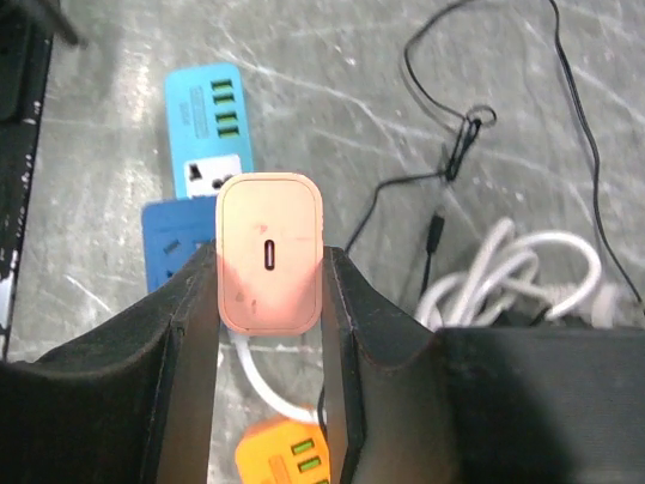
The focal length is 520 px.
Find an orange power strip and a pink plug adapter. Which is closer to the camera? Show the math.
Orange power strip: pixel (281, 454), depth ≈ 27.8 cm
Pink plug adapter: pixel (267, 201), depth ≈ 13.4 cm
Depths: 13.4 < 27.8
Closer: pink plug adapter
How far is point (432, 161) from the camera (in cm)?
34.4
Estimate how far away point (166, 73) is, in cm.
36.1
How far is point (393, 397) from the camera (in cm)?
5.5
